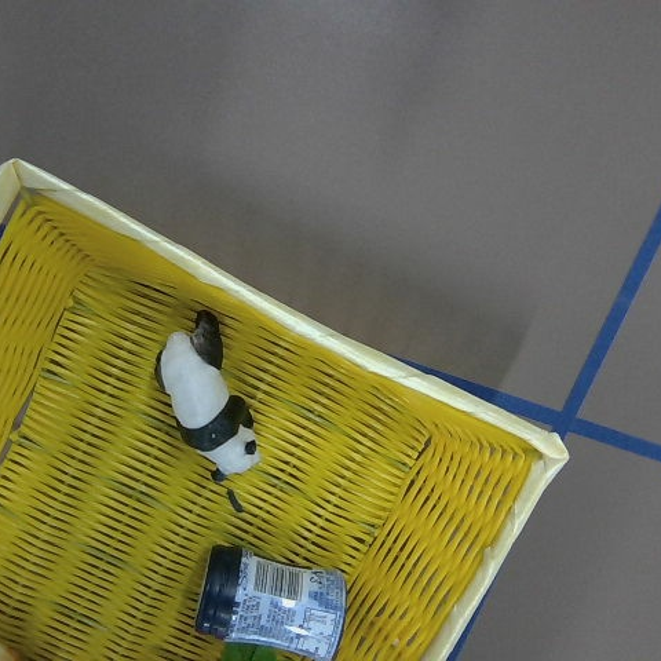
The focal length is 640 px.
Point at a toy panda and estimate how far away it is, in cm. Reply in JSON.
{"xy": [216, 423], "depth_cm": 31.8}
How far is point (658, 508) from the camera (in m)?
0.40
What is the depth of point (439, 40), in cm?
33.1
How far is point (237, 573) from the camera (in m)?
0.35
